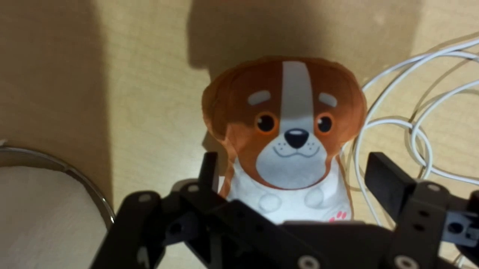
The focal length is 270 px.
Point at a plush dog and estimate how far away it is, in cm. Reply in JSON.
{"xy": [285, 102], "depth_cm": 15.0}
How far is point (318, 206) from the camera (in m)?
0.171
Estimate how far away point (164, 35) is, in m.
0.191
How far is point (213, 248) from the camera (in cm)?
9.8
